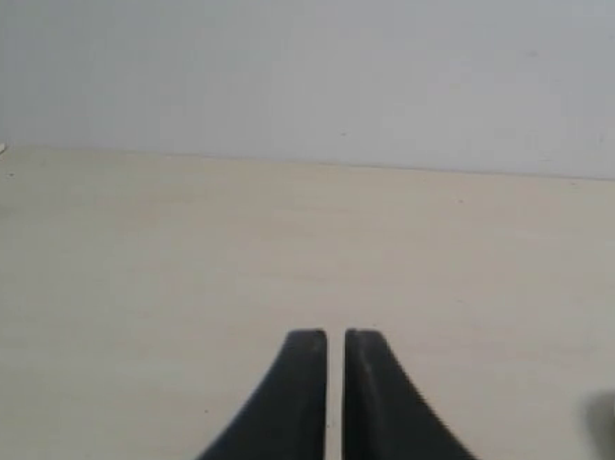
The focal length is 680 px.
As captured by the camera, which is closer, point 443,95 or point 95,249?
point 95,249

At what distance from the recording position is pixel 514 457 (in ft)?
1.199

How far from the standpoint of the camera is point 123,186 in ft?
2.077

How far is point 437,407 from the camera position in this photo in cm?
39.6

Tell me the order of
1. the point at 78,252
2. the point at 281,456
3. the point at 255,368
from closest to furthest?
1. the point at 281,456
2. the point at 255,368
3. the point at 78,252

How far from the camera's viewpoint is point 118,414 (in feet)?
1.291

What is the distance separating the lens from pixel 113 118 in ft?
2.204

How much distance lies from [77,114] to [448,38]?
36.1 cm

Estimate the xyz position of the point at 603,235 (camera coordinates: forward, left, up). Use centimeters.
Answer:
(56.2, -24.5, -0.5)

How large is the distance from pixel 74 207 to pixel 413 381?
34.0 cm

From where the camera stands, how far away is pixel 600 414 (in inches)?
15.44

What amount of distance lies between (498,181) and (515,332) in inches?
9.02

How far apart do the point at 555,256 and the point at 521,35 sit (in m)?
0.199

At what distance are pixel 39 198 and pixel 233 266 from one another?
0.208m

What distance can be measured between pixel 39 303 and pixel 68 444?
135 mm

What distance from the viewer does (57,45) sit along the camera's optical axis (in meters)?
0.634

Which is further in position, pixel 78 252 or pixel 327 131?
pixel 327 131

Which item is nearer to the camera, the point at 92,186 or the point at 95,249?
the point at 95,249

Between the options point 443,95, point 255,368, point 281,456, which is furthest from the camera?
point 443,95

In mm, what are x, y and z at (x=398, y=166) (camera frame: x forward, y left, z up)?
(670, -90, 63)

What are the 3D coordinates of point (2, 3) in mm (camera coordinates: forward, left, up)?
(617, 271, 202)

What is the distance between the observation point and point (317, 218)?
0.585 metres

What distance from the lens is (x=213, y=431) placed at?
1.257ft
